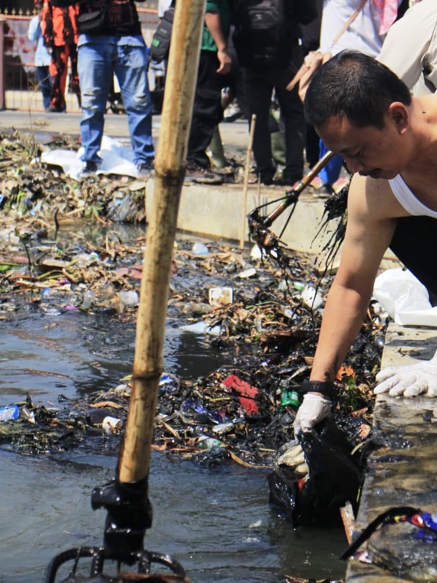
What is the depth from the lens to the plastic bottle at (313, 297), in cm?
556.2
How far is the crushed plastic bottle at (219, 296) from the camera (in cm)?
585.2
